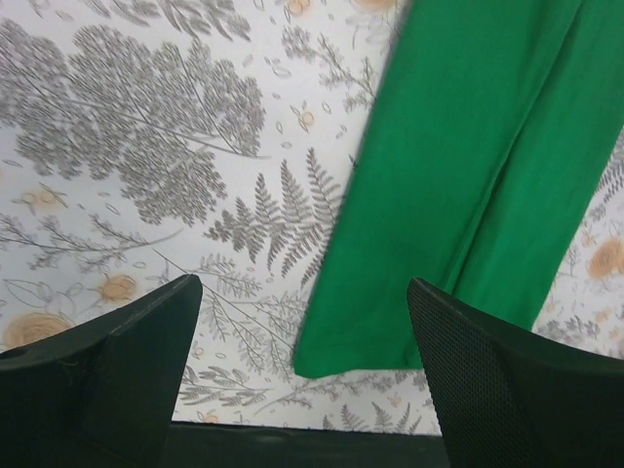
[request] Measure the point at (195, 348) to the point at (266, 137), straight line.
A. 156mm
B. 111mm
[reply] A. 156mm
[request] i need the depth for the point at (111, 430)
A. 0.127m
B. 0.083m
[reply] B. 0.083m
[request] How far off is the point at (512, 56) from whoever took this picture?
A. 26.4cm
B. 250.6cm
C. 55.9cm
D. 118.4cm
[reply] A. 26.4cm
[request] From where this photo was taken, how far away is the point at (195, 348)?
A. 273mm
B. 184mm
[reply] A. 273mm
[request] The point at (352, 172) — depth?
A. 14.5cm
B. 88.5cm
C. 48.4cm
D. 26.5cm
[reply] D. 26.5cm
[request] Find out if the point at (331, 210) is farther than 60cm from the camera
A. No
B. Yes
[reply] A. No
